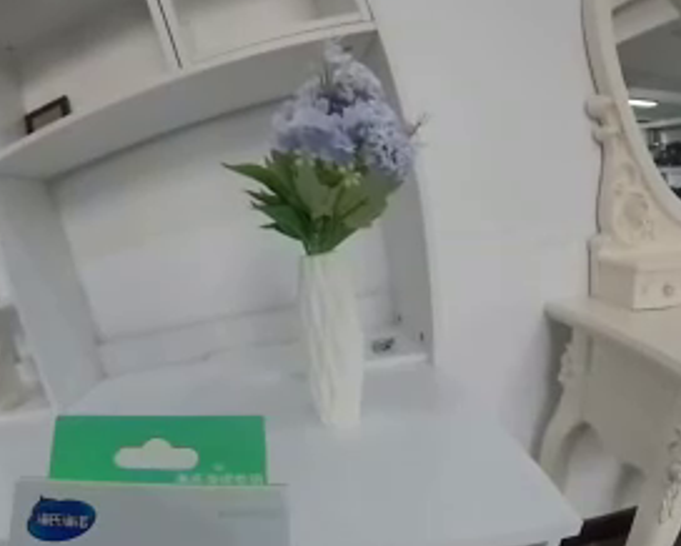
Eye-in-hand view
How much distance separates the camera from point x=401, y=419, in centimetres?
47.5 centimetres

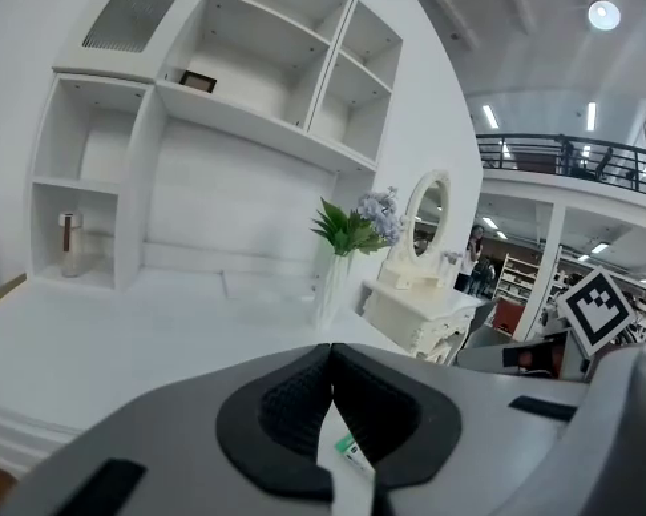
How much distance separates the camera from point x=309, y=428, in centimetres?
8.2 centimetres

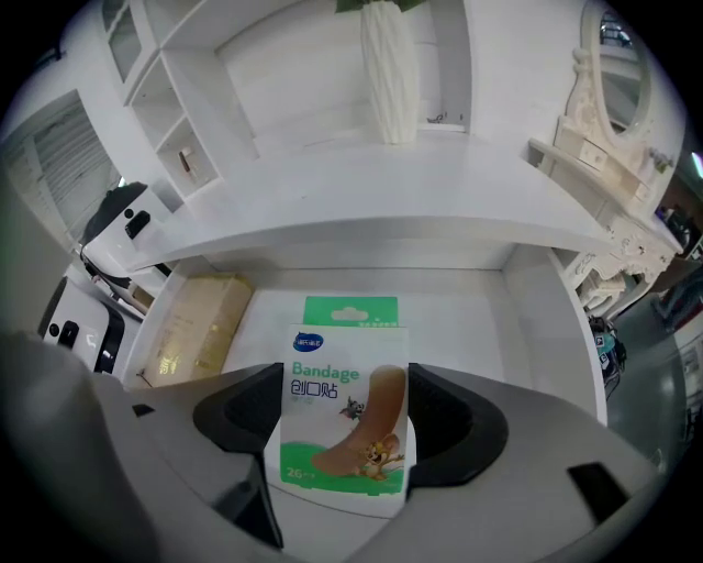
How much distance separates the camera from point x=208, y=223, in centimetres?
16.5 centimetres

